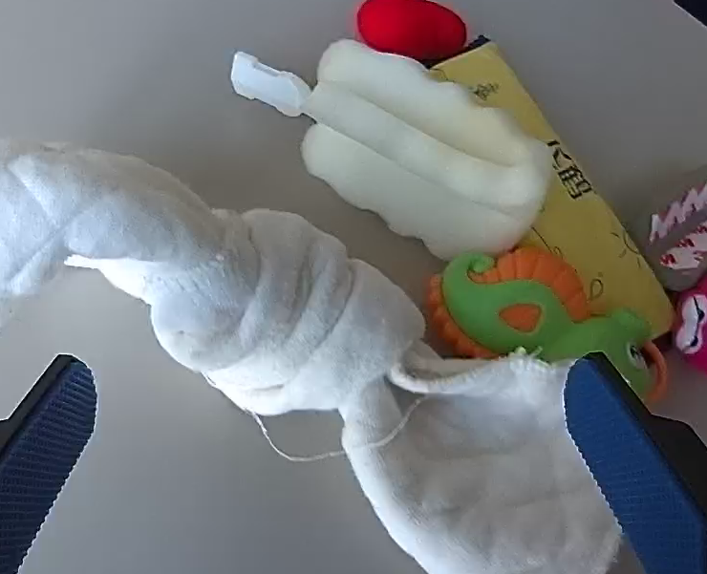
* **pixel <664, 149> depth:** 0.250 m
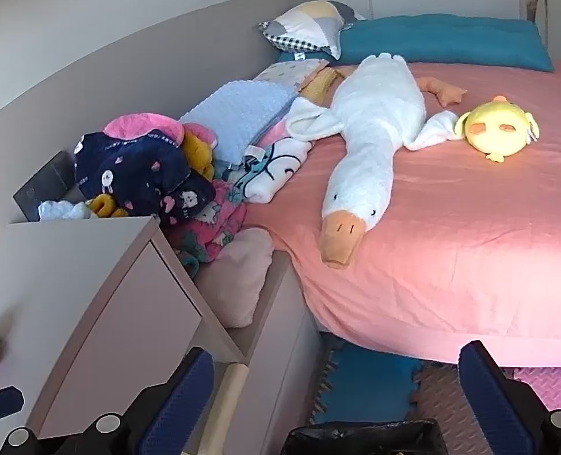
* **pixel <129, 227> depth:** 0.392 m
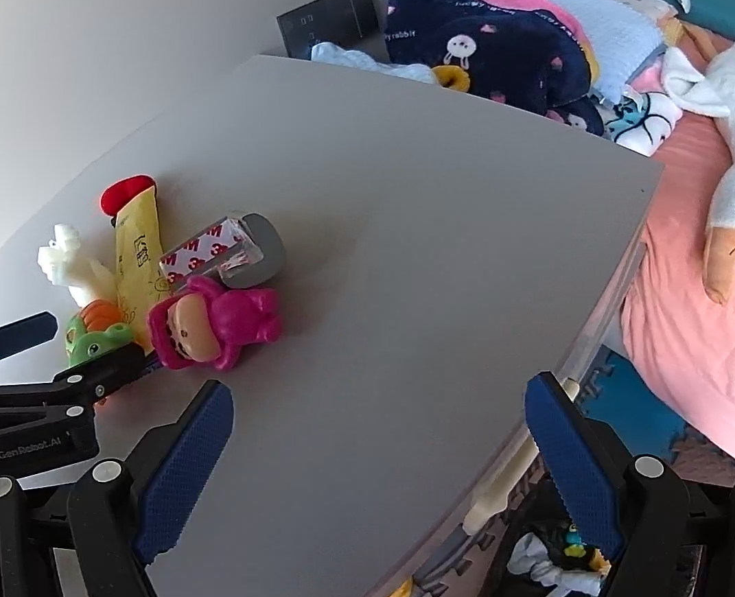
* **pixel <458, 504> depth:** 0.144 m
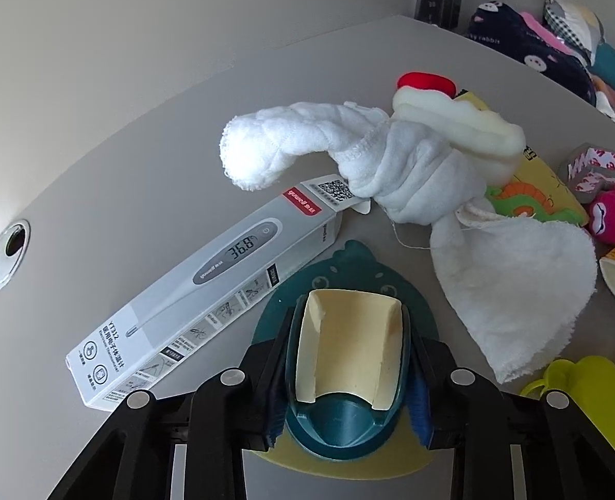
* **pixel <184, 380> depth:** 0.125 m
